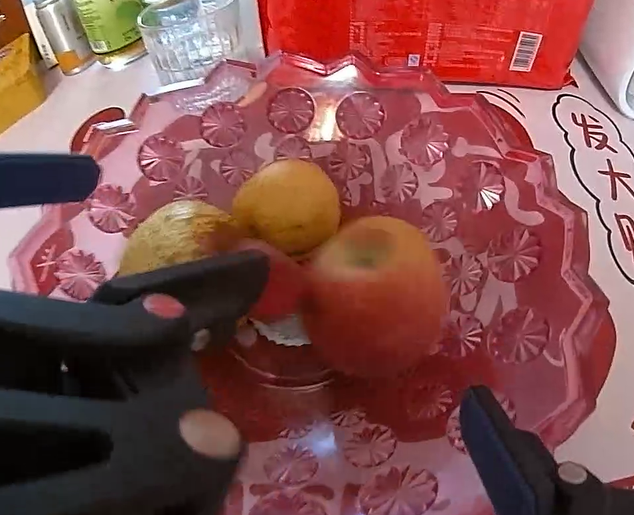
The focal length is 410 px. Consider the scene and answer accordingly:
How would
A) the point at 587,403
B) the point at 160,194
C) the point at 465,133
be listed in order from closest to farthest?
the point at 587,403 < the point at 465,133 < the point at 160,194

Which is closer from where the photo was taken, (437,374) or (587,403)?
(587,403)

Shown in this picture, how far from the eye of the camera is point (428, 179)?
0.716 ft

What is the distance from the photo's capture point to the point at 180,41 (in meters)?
0.254

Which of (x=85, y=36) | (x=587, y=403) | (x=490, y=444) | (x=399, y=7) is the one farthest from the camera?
(x=85, y=36)

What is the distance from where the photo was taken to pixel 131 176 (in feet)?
0.694

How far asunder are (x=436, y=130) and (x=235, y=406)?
179 millimetres

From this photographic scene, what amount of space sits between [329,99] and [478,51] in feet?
0.484

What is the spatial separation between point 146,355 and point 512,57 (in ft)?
1.122

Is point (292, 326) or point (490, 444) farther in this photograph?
point (292, 326)

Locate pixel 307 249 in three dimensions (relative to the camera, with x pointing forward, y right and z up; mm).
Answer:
(198, -5, 4)

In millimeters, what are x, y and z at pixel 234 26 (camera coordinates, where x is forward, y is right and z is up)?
(272, -65, 178)

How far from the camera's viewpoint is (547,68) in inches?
11.32

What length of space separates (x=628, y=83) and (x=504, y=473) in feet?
1.222

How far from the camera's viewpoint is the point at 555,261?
0.508 ft

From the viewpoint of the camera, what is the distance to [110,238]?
0.199 metres

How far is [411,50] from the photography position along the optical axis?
0.277 m

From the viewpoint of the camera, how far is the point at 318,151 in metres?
0.241

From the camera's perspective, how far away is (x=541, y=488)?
0.063 meters

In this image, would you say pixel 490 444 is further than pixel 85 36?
No

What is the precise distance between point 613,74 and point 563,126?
9.3cm

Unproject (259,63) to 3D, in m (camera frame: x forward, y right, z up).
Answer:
(0.225, -0.035, 0.118)

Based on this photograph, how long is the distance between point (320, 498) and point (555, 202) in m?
0.161
